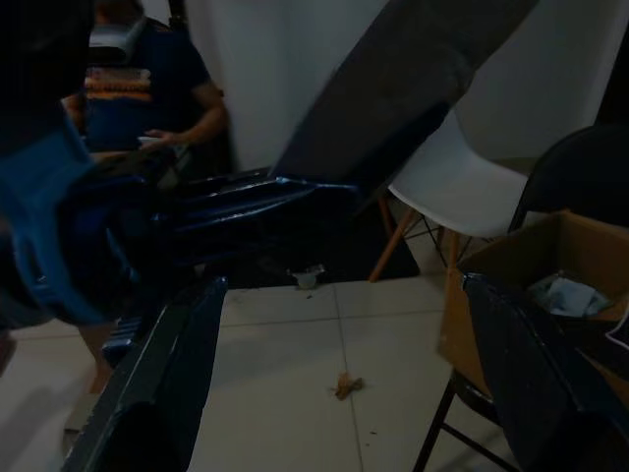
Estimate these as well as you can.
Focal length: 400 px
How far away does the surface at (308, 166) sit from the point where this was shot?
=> 11.8 centimeters
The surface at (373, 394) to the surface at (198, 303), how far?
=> 95.1 centimeters
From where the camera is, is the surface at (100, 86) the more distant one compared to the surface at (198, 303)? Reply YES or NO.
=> YES
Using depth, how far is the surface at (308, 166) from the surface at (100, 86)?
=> 112.9 centimeters
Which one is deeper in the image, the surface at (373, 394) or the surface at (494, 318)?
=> the surface at (373, 394)
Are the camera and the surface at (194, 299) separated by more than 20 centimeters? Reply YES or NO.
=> NO
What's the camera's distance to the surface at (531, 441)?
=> 7.5 centimeters
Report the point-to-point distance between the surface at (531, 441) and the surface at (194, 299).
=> 7.3 centimeters
